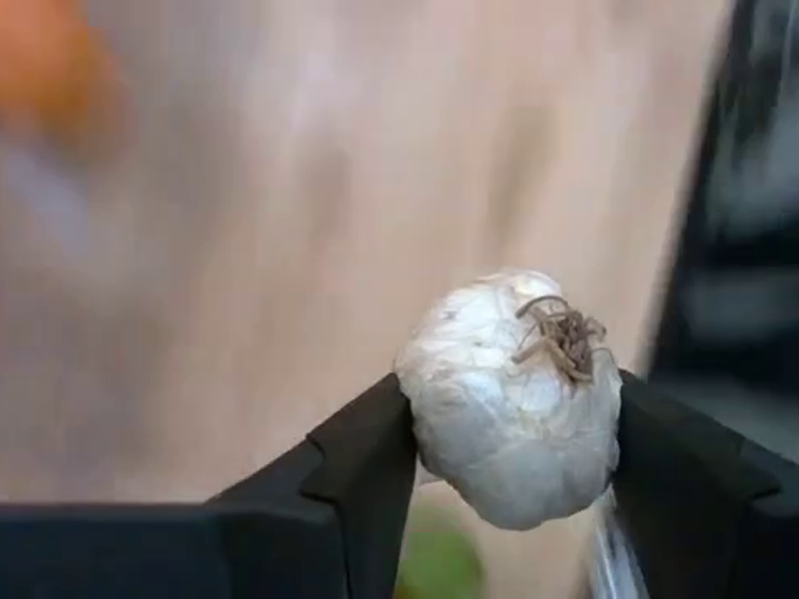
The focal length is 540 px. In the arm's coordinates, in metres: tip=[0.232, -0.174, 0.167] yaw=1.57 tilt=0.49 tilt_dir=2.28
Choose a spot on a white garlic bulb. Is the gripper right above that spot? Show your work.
White garlic bulb: at (510, 396)
Where the gripper would land: (514, 398)
Offset right in the image ≈ -0.012 m
Offset up in the image ≈ 0.006 m
Image right, in the arm's axes = (cos(yaw), sin(yaw)) = (cos(1.57), sin(1.57)) = (0.001, 1.000)
Image up, in the arm's axes = (-sin(yaw), cos(yaw)) = (-1.000, 0.001)
Move = offset right × image right + offset up × image up = -0.012 × (0.001, 1.000) + 0.006 × (-1.000, 0.001) = (-0.006, -0.012) m
Goal = tip + move = (0.232, -0.174) + (-0.006, -0.012) = (0.226, -0.186) m
Length of the move = √((-0.006)² + (-0.012)²) = 0.013 m
Lined up (within 0.02 m)? 0.013 < 0.02, so yes
